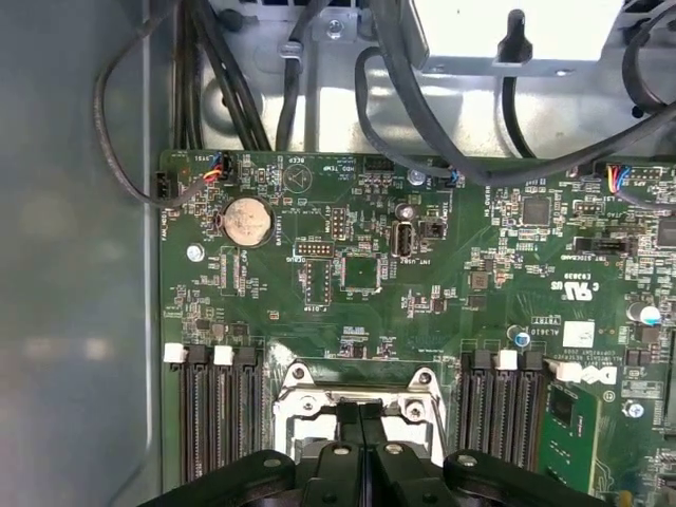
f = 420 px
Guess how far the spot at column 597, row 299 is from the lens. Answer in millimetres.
180 millimeters
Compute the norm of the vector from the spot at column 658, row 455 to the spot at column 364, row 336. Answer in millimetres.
142 millimeters
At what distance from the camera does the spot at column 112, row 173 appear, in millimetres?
149 millimeters
